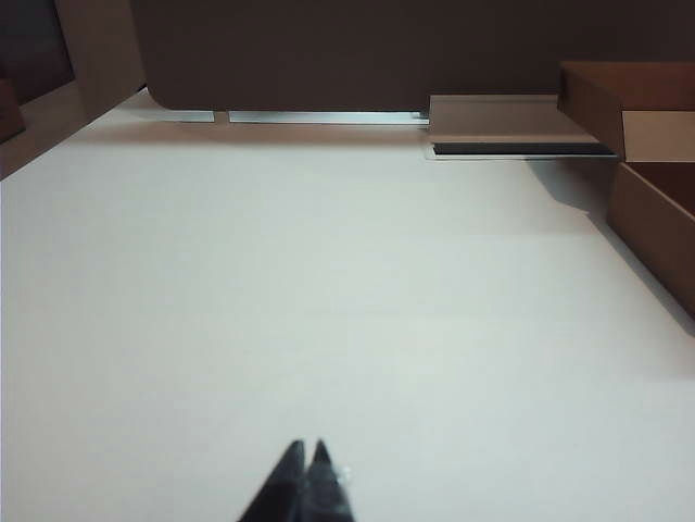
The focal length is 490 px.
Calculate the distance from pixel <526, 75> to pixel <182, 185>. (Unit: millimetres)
about 497 mm
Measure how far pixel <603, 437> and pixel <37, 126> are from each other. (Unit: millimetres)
about 3478 mm
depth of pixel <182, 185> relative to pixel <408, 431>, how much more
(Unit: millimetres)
about 293 mm
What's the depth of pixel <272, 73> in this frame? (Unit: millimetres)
about 719 mm
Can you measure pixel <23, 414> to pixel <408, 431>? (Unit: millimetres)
about 223 mm
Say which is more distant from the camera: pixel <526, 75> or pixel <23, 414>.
pixel <526, 75>
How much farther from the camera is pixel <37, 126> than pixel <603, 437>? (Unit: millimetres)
about 2672 mm
